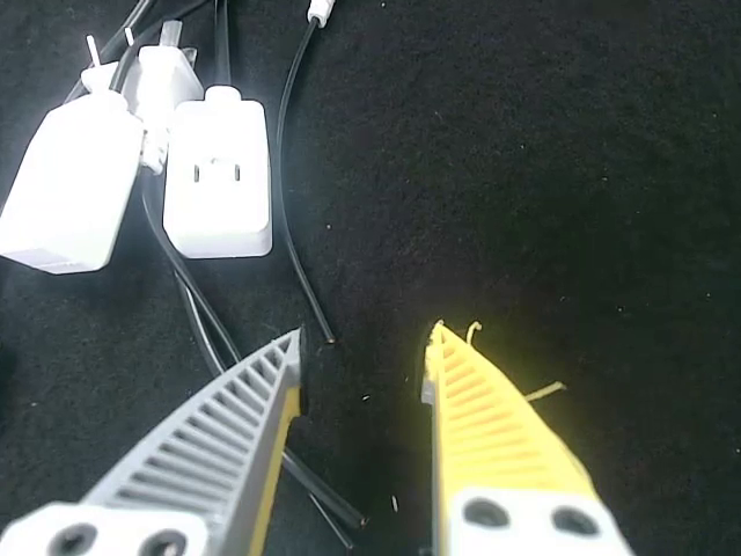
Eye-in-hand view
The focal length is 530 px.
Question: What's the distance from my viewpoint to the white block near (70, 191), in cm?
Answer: 15.0 cm.

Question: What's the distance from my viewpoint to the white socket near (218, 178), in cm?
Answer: 15.9 cm.

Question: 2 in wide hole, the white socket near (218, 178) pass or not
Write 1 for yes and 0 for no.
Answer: 1

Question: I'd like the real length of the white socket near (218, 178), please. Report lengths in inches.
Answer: 2.3 in.

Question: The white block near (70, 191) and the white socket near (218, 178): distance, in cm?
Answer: 4.1 cm.

